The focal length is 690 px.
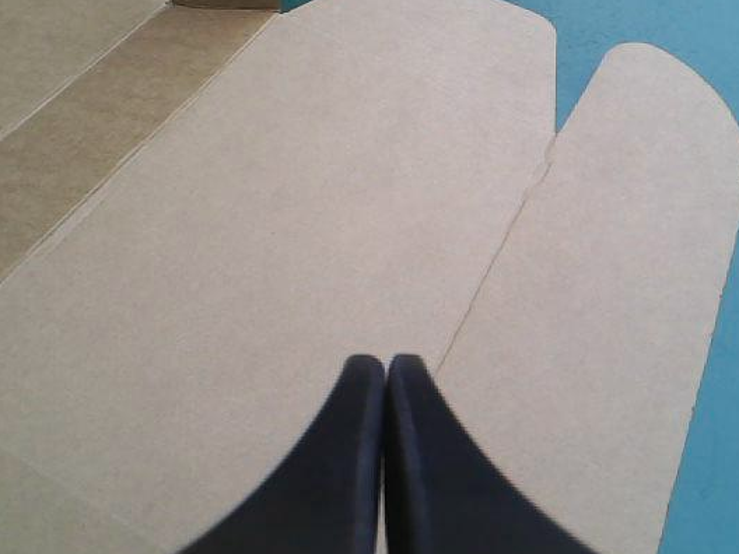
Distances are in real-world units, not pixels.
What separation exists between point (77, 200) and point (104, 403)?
0.385ft

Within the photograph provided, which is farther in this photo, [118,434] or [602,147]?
[602,147]

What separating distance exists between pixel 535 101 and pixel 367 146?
0.346 ft

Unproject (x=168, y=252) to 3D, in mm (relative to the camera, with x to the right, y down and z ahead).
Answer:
(-97, -12, 334)

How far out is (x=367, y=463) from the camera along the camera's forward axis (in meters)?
0.086

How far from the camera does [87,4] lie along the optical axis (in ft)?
1.507

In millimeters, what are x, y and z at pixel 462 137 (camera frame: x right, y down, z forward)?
(52, -78, 382)

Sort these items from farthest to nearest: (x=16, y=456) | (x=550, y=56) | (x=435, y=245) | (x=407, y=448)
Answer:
(x=550, y=56), (x=435, y=245), (x=16, y=456), (x=407, y=448)

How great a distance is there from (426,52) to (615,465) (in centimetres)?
26.7

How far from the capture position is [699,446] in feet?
0.920

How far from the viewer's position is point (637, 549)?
0.852 ft

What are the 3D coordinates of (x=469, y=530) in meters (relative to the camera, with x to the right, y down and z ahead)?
(0.010, 0.025, 0.072)

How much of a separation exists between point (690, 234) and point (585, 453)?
0.131 m

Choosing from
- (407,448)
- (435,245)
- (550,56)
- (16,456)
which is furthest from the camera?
(550,56)

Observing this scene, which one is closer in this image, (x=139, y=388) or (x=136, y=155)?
(x=139, y=388)

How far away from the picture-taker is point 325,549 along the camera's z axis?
68 millimetres

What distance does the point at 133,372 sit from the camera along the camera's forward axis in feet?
0.980

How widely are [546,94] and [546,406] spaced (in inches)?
7.83

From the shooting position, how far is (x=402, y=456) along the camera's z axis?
0.294 ft

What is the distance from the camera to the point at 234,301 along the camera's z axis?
31.8 centimetres

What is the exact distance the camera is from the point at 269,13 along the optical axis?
438 millimetres

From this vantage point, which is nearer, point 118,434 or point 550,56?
point 118,434

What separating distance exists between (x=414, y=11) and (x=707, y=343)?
0.277 metres
